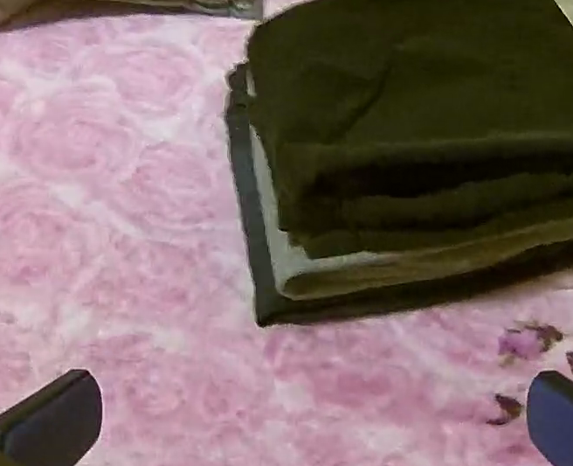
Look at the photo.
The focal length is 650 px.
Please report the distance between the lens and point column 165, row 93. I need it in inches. About 26.0 inches.
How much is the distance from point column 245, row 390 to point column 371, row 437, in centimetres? Around 9.6 centimetres.
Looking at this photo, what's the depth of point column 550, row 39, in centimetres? It's roughly 55.1 centimetres from the lens.
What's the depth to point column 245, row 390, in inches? Close to 18.3 inches.
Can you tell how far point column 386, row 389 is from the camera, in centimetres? It's roughly 46.4 centimetres from the lens.
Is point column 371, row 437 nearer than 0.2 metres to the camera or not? No.
